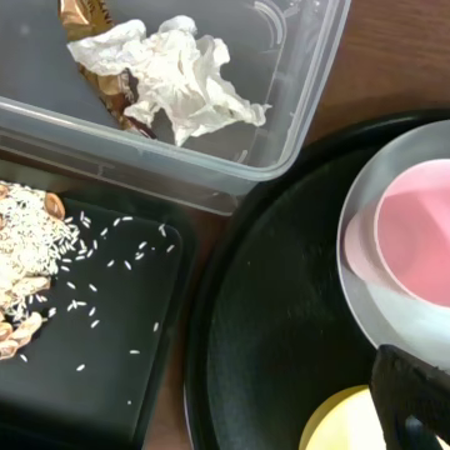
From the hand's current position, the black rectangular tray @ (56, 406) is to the left.
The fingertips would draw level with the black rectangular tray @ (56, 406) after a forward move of 12.5 centimeters.
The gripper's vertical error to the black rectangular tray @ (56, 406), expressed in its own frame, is 16.4 centimeters down.
